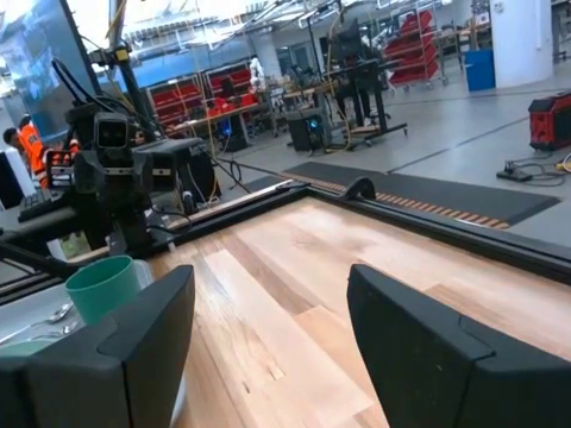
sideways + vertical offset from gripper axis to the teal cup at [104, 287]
152mm left / 160mm down
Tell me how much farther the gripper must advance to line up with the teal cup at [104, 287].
262mm
